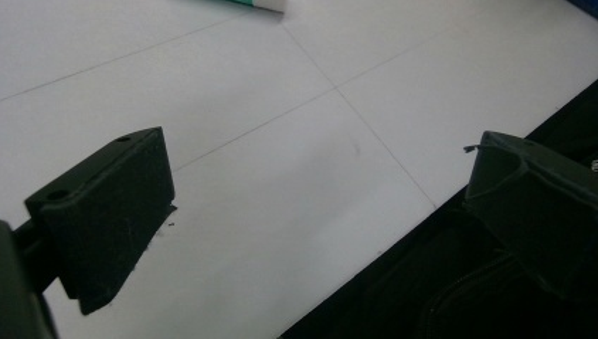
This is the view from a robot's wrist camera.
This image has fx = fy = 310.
Which is closer to the camera if you compare point (362, 270) and point (192, 87)? Tell me briefly. -> Looks like point (362, 270).
Pick the nearer of point (468, 274) and point (492, 92). Tell me briefly. -> Point (468, 274), it seems.
Give me the depth of point (72, 17). Tell me briefly. -> 0.21 m or so.
Estimate how far from the lens point (175, 169) is. Answer in a sentence. -> The camera is 0.18 m from point (175, 169).
Find the distance between point (132, 82) and the camera. Answer in a sentence. -> That's 0.20 m.
